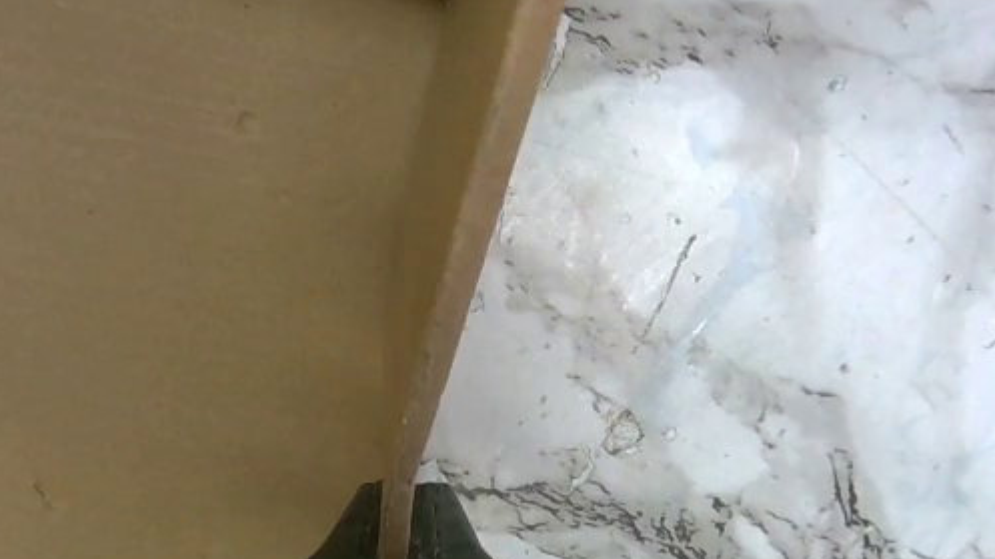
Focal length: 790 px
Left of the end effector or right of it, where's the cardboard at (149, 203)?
Left

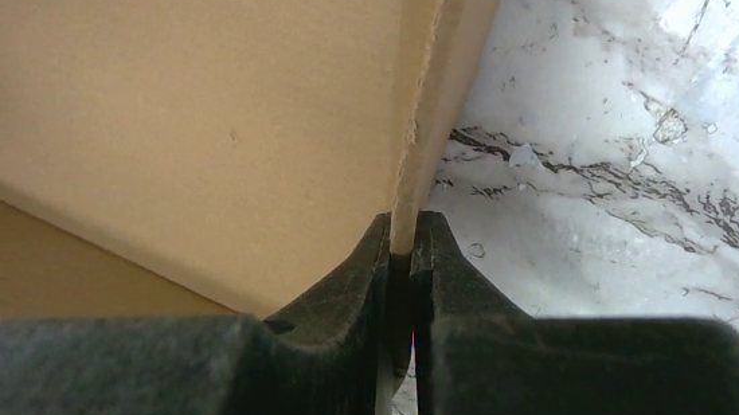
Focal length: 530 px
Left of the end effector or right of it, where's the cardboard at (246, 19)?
Left

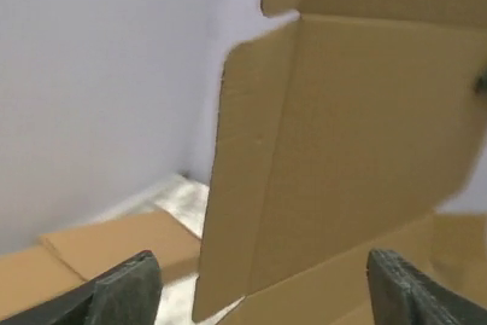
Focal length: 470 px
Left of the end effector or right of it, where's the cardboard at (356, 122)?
Right

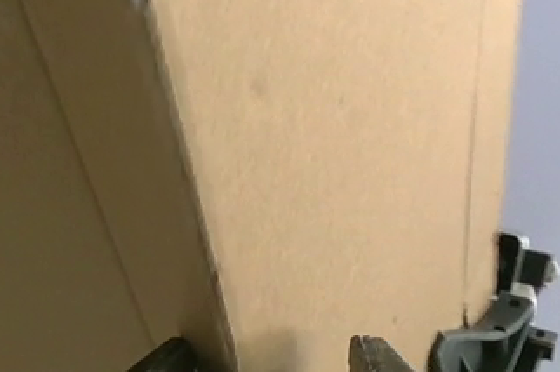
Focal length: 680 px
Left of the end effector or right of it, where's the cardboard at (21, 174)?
Left

